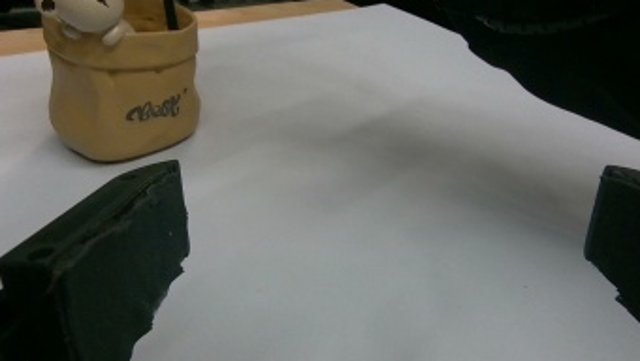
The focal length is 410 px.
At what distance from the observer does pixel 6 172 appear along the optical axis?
0.23 metres

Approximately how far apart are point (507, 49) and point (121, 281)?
244mm

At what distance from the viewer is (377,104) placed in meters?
0.37

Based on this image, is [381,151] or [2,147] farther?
[381,151]

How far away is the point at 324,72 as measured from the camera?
1.336ft

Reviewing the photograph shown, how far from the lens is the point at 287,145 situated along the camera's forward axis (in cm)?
29.4

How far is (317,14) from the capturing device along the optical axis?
61.3cm

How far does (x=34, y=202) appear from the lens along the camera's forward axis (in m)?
0.22

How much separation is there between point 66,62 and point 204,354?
0.16 metres

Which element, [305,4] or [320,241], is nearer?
[320,241]

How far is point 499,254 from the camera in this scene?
242mm

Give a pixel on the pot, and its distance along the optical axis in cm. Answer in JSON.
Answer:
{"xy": [123, 94], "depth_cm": 22.7}

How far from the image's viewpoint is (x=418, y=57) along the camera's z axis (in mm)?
489

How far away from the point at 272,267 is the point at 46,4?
161 millimetres

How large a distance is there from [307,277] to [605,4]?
202 mm

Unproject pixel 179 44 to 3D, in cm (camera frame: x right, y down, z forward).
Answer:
(-7.9, -7.8, 23.5)

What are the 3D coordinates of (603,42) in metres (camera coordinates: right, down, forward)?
(0.151, -0.074, 0.203)

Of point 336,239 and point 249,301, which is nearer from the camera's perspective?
point 249,301
